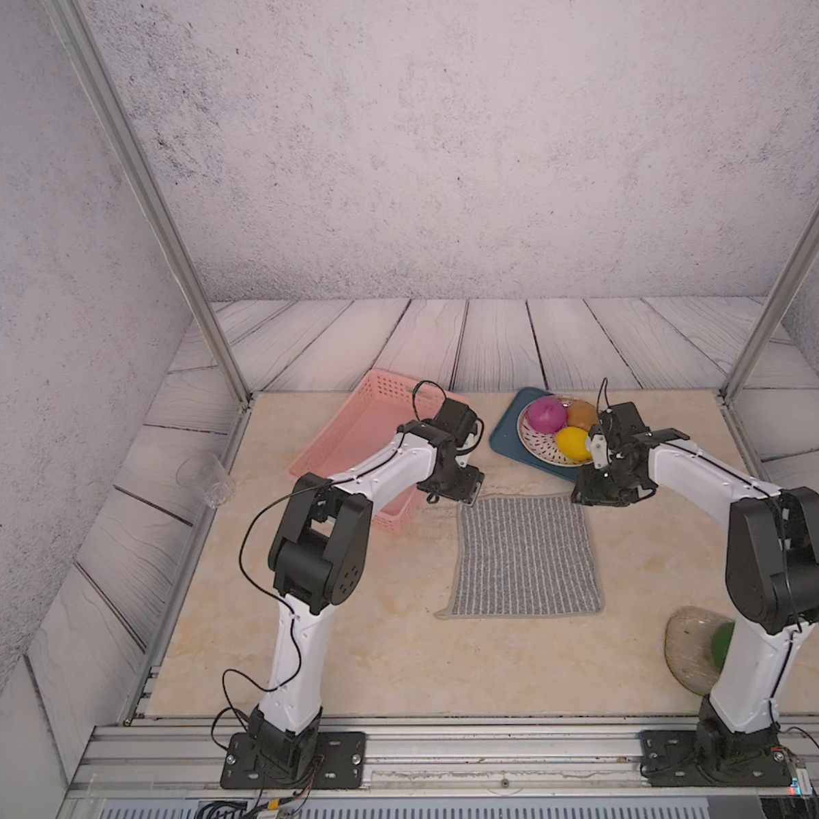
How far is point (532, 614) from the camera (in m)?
0.889
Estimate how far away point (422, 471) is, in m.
0.714
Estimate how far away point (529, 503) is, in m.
1.031
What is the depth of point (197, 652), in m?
0.853
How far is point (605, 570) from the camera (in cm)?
94.7
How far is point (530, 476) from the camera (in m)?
1.081
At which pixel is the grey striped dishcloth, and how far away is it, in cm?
(527, 555), 96.0 cm
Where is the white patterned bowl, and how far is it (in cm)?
(543, 447), 111.9 cm
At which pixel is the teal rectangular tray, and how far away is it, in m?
(506, 438), 1.143 m
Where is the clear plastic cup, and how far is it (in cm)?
(203, 474), 104.4 cm
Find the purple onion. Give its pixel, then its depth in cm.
(547, 415), 110.8 cm
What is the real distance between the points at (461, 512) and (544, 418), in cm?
27.5
